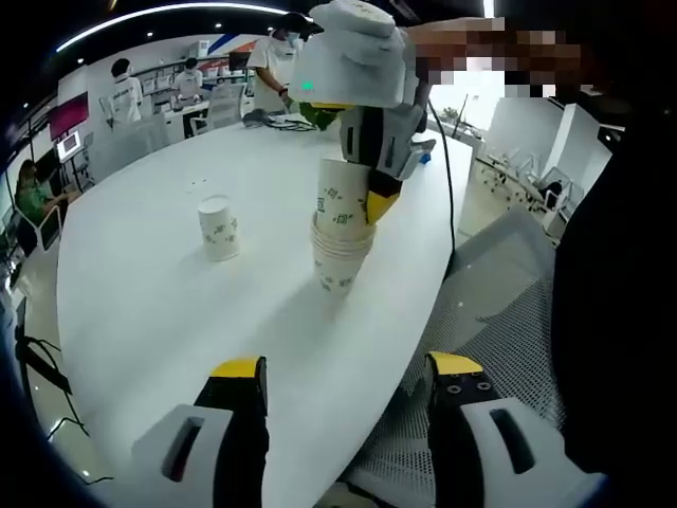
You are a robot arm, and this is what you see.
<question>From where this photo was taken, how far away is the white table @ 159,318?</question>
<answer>About 219 mm.</answer>
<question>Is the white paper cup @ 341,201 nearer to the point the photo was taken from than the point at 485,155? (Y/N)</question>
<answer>Y.</answer>
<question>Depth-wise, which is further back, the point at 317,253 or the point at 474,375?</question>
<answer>The point at 317,253.</answer>
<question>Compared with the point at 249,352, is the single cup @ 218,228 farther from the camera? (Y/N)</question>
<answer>Y.</answer>
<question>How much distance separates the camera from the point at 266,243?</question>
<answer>About 354 mm.</answer>
